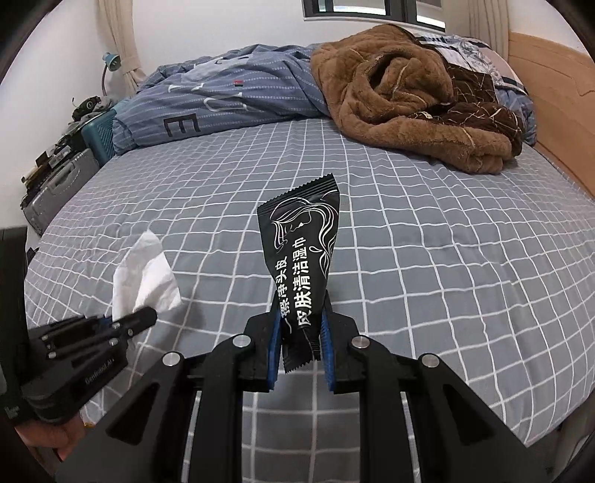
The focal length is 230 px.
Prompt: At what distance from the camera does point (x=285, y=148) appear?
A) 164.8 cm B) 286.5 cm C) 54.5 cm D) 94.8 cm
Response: C

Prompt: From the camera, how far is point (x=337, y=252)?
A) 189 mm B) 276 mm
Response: B

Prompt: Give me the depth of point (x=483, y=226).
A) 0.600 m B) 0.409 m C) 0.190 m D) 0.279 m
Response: D

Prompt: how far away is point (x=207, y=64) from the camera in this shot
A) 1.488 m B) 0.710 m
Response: B

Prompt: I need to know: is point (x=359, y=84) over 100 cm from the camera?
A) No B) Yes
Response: A

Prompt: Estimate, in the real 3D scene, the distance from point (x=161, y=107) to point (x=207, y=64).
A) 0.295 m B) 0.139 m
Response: A

